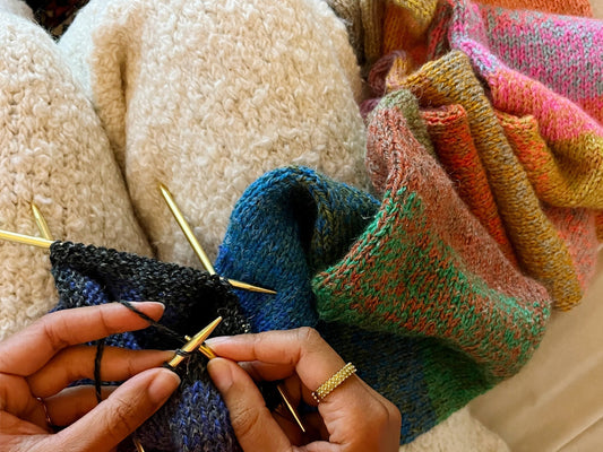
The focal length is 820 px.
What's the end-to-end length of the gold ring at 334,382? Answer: 2.0 cm.
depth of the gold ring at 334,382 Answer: 31.8 cm.
